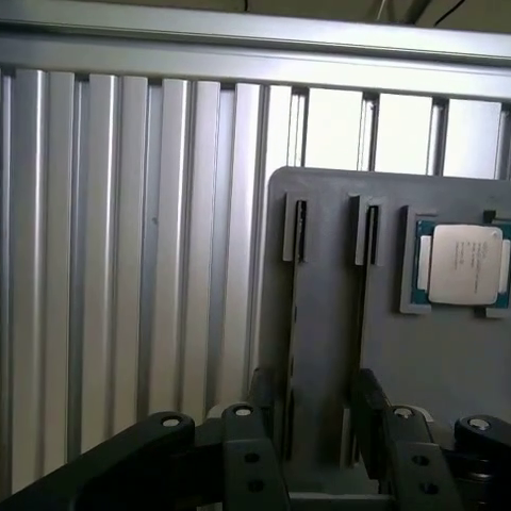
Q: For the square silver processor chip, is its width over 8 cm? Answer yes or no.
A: no
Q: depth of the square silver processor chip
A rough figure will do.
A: Its depth is about 22 cm.
